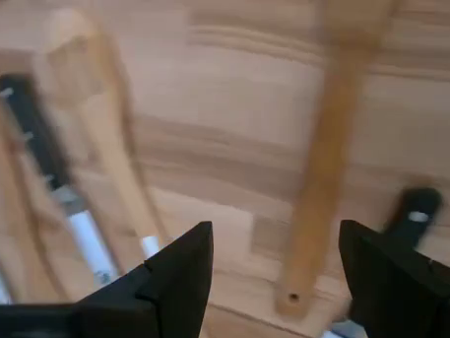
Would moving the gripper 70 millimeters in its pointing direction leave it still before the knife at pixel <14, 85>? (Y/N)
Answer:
Y.
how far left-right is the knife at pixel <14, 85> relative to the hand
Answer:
Left: 20.0 centimeters.
